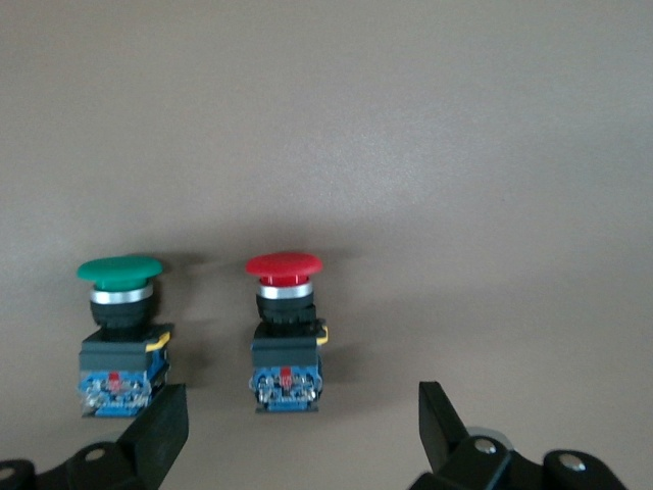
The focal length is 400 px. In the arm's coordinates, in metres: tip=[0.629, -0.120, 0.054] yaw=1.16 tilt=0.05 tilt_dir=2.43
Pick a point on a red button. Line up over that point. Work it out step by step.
Red button: at (280, 270)
Going straight down, the gripper lands at: (305, 359)
Error right in the picture ~ -0.011 m
Error up in the picture ~ 0.046 m
Picture right, in the arm's axes = (cos(yaw), sin(yaw)) = (cos(1.16), sin(1.16)) = (0.399, 0.917)
Picture up, in the arm's axes = (-sin(yaw), cos(yaw)) = (-0.917, 0.399)
Move = error right * picture right + error up * picture up = -0.011 * (0.399, 0.917) + 0.046 * (-0.917, 0.399) = (-0.047, 0.008) m
New position = tip + move = (0.629, -0.120) + (-0.047, 0.008) = (0.582, -0.112) m
Distance to move = sqrt((-0.047)**2 + 0.008**2) = 0.048 m
Lined up before moving (within 0.02 m)? 0.048 >= 0.02, so no
